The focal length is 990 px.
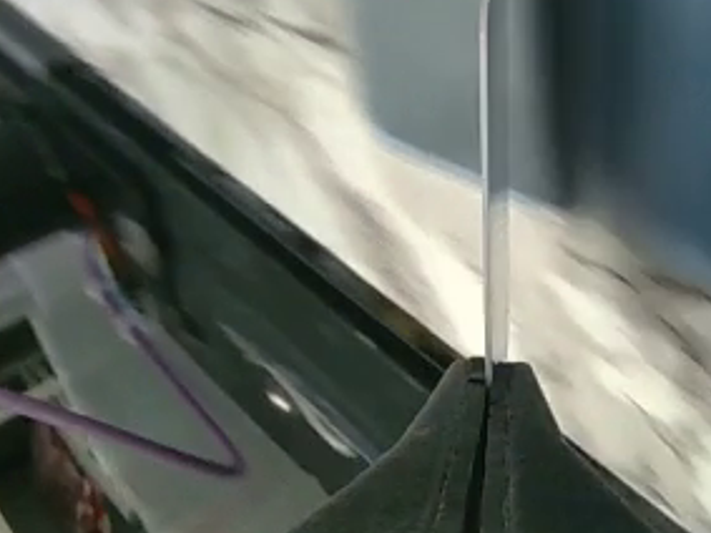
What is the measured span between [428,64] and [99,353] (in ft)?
1.927

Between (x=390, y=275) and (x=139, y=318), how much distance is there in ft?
0.997

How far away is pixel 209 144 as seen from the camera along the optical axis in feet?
1.159

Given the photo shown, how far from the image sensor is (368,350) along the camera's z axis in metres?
0.328

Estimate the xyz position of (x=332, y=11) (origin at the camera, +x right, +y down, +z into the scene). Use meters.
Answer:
(-0.005, -0.061, 0.239)

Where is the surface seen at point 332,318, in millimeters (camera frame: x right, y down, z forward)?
(-7, 17, 340)

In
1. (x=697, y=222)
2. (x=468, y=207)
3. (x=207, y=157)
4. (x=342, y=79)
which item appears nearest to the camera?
(x=697, y=222)

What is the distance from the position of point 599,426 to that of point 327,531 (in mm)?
156

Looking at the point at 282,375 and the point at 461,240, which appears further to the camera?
the point at 282,375

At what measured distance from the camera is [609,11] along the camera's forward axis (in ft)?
0.483

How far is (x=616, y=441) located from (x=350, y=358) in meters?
0.133

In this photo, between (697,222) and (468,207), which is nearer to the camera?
(697,222)

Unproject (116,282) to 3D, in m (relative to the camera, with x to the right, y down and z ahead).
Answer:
(-0.122, 0.008, 0.546)

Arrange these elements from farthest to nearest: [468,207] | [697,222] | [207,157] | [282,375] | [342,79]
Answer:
[282,375] → [207,157] → [342,79] → [468,207] → [697,222]

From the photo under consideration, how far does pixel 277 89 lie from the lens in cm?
28.6

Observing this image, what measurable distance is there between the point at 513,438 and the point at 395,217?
0.527ft

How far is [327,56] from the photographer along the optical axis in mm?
252

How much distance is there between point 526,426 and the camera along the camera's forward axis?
0.110 metres

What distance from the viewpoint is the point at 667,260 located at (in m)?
0.179

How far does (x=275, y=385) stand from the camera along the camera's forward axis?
415 millimetres

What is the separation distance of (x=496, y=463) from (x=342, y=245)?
204 mm

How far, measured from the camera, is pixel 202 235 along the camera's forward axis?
411mm

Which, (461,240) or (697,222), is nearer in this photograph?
(697,222)
